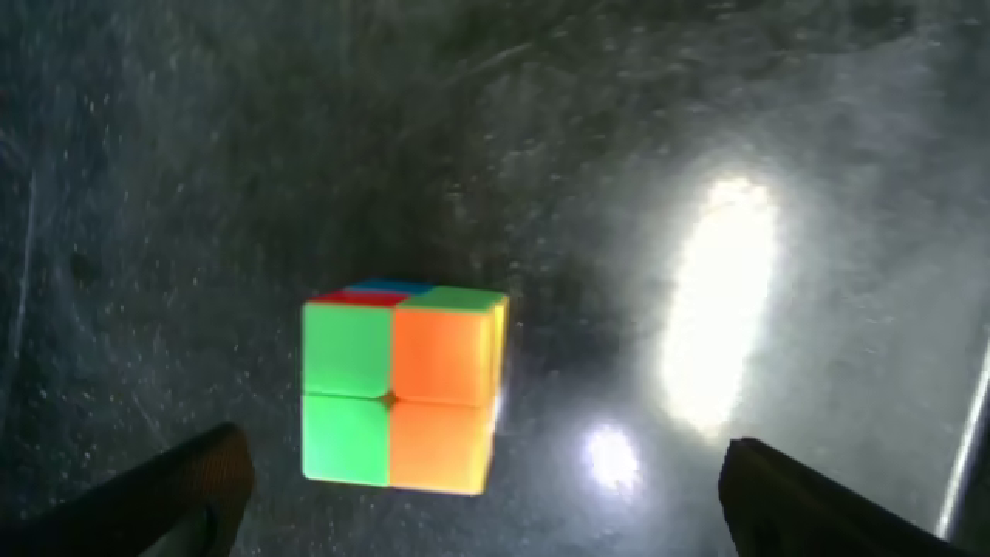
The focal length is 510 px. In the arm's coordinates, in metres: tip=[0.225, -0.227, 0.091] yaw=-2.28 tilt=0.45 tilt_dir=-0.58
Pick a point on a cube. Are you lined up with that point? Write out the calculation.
Cube: pixel (401, 386)
Spot straight below the gripper: (529, 330)
Offset right in the image ~ -0.029 m
Offset up in the image ~ -0.002 m
Image right, in the arm's axes = (cos(yaw), sin(yaw)) = (cos(-2.28), sin(-2.28)) = (-0.651, -0.759)
Image up, in the arm's axes = (-sin(yaw), cos(yaw)) = (0.759, -0.651)
Move = offset right * image right + offset up * image up = -0.029 * (-0.651, -0.759) + (-0.002) * (0.759, -0.651) = (0.017, 0.023) m
Target = tip + move = (0.225, -0.227) + (0.017, 0.023) = (0.242, -0.204) m
Distance to move = sqrt(0.017**2 + 0.023**2) = 0.029 m
Lined up (within 0.02 m)? 0.029 >= 0.02, so no
